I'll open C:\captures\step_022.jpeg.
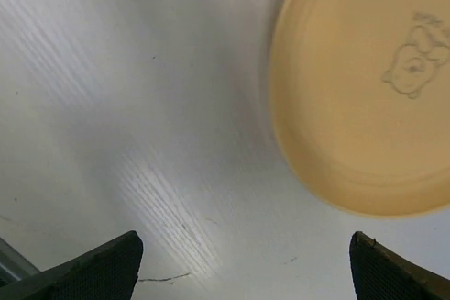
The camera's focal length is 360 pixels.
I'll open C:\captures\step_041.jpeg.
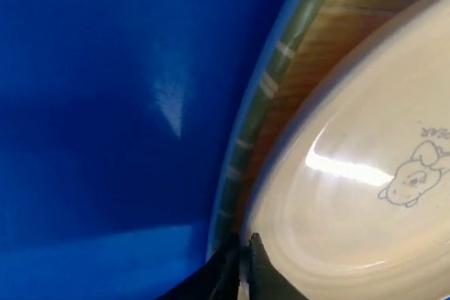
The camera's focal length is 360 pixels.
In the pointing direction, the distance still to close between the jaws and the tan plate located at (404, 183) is 27 mm.
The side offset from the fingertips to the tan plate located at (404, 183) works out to 73 mm to the right.
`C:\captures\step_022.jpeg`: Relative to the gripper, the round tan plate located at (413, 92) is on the right.
